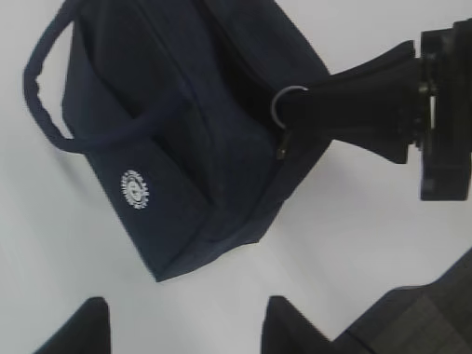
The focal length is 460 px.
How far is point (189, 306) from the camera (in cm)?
42.7
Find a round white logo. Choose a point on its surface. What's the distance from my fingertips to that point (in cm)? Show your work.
Where the fingertips would meet: at (189, 344), depth ≈ 12.0 cm
Round white logo: at (134, 188), depth ≈ 37.3 cm
Forward = object depth - fingertip depth = 37.3 - 12.0 = 25.3 cm
Right of the fingertips ≈ -3.9 cm
Down from the fingertips ≈ -5.2 cm
Straight-line distance = √(forward² + right² + down²) = √(25.3² + (-3.9)² + (-5.2)²) = 26.1 cm
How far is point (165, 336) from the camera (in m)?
0.41
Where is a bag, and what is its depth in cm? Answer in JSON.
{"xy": [175, 79], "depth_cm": 28.5}
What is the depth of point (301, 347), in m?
0.09
